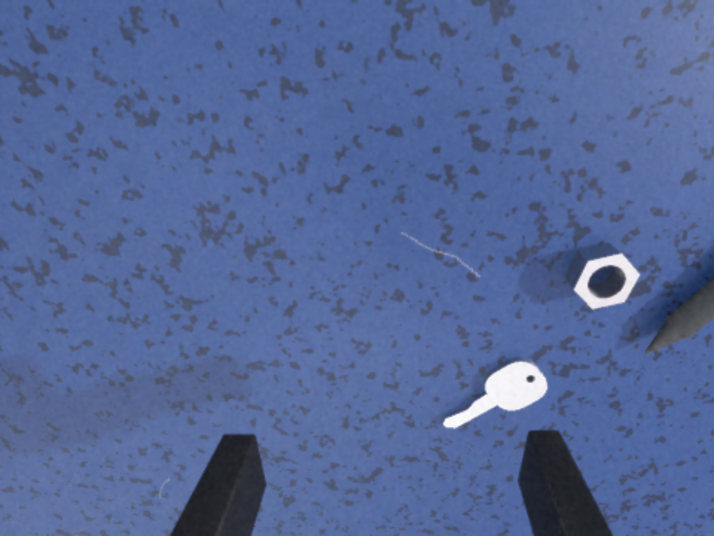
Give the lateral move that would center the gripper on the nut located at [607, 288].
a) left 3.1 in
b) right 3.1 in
b

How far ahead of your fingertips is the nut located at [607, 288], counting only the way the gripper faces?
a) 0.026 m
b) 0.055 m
b

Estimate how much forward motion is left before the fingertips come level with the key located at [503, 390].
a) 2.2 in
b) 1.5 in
a

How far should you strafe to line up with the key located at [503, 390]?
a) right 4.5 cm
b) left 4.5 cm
a

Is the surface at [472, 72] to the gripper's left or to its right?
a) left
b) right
b

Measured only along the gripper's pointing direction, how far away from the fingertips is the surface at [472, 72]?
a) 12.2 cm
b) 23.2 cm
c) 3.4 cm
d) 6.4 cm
d

